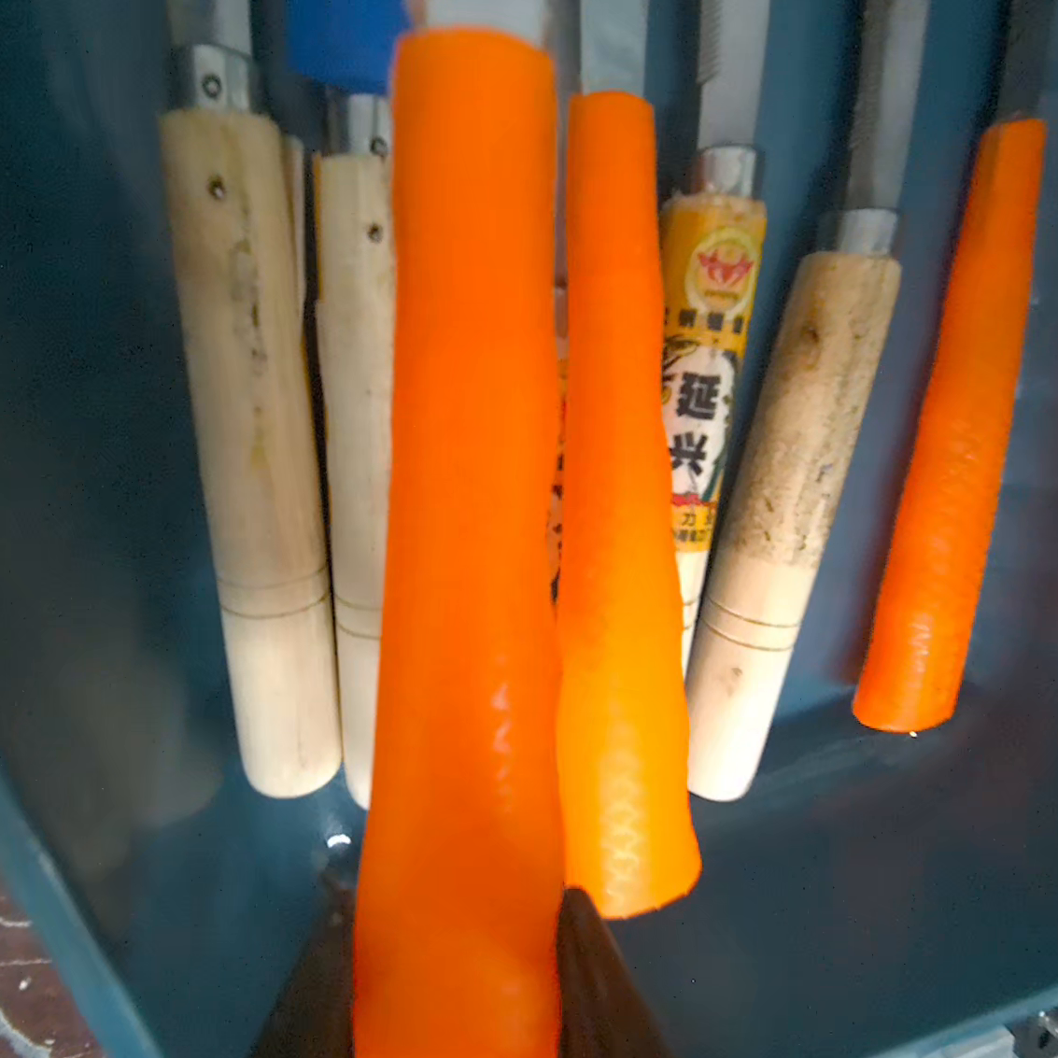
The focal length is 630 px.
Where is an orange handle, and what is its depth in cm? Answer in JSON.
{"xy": [929, 597], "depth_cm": 17.2}
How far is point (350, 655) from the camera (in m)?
0.138
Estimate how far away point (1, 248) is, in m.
0.094
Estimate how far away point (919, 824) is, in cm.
18.6
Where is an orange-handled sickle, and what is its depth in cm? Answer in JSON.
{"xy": [624, 717], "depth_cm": 12.4}
